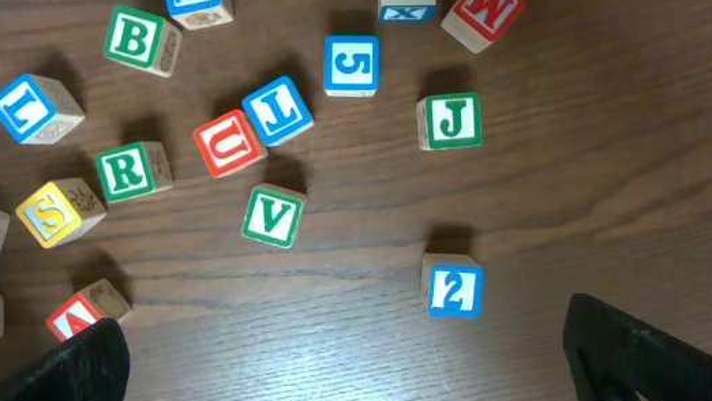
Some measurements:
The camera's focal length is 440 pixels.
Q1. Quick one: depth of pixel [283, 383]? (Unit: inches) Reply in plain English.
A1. The depth is 11.6 inches.

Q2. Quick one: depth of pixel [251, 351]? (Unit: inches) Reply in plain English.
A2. The depth is 11.5 inches.

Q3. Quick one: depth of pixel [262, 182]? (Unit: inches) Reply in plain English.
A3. The depth is 11.0 inches.

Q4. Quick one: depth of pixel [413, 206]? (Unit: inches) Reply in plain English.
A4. The depth is 11.2 inches.

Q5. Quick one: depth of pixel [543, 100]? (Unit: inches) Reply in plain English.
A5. The depth is 11.0 inches.

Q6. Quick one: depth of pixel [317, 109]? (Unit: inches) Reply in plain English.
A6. The depth is 10.8 inches.

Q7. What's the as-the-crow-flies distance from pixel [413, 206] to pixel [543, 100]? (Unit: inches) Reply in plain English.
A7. About 4.1 inches, straight-line.

